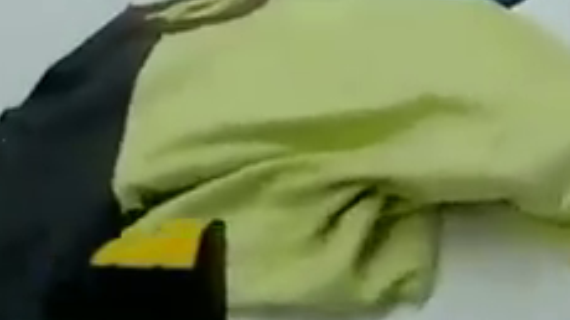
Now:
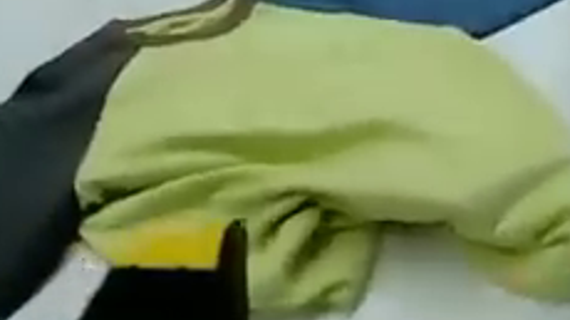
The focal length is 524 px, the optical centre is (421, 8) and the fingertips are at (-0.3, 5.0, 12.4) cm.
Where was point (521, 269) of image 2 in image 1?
out of view
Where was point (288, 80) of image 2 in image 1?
[323, 61]
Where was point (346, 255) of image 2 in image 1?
[411, 243]
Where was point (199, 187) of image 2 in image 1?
[247, 181]
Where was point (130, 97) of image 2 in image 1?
[157, 89]
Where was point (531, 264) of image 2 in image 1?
out of view
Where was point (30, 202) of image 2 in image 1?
[65, 210]
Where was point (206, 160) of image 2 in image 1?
[251, 151]
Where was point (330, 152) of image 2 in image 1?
[381, 135]
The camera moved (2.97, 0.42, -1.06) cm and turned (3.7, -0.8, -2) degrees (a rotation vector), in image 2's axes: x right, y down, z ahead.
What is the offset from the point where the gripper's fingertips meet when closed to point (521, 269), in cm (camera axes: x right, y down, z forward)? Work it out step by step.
In image 1: out of view, so can't triangulate
Depth by eye ≈ 22.8 cm
Right of the camera ≈ 4.8 cm
Down from the camera ≈ 12.6 cm
From the fingertips = (right, down, depth) − fingertips = (4.8, 12.6, 22.8) − (-0.3, 5.0, 12.4) = (5.1, 7.6, 10.4) cm
Would closing now pinch that exact spot? no
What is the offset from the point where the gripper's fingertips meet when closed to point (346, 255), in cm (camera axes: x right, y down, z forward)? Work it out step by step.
In image 1: (411, 243)
Lens distortion: too large to triangulate
Depth by eye ≈ 23.0 cm
Right of the camera ≈ -3.6 cm
Down from the camera ≈ 11.9 cm
From the fingertips = (right, down, depth) − fingertips = (-3.6, 11.9, 23.0) − (-0.3, 5.0, 12.4) = (-3.3, 6.9, 10.6) cm
Would closing now pinch that exact spot? no
